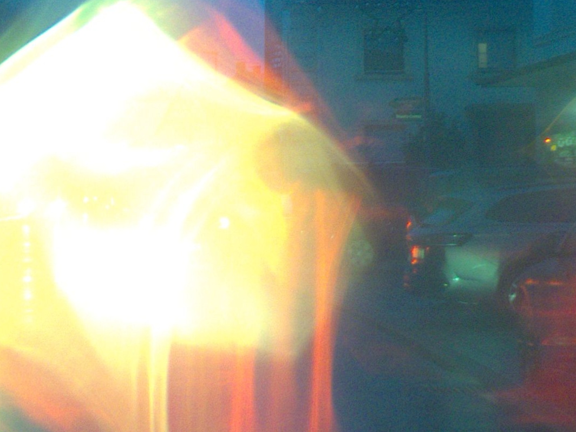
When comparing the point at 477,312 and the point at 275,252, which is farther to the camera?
the point at 275,252

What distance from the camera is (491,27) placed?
166 ft

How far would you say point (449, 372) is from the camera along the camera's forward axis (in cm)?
1899

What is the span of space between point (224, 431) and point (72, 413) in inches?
49.6

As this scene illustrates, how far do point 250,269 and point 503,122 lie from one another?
20.4m

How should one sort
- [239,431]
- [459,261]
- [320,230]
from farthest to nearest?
[320,230] → [459,261] → [239,431]

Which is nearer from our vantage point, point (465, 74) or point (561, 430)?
point (561, 430)

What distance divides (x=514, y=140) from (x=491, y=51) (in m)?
2.51

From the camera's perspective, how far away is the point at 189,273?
31.9 m

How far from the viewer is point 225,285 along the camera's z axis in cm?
3201

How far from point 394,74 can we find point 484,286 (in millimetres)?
32042

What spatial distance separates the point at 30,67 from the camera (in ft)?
151

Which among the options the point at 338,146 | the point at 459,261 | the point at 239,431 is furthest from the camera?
the point at 338,146

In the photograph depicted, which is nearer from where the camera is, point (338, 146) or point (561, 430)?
point (561, 430)

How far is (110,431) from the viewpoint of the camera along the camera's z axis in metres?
11.6

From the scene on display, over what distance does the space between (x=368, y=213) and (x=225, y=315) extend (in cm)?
311

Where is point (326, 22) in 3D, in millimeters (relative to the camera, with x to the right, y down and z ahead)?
(1054, -5248, 50586)

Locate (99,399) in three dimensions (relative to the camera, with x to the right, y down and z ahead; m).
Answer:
(-1.32, 1.28, 13.04)

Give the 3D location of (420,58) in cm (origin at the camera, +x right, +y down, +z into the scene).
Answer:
(364, -429, 5071)

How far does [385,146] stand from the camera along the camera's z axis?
5076cm

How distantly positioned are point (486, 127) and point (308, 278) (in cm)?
1983

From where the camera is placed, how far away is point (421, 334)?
18.7m

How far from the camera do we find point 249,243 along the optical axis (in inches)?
1264
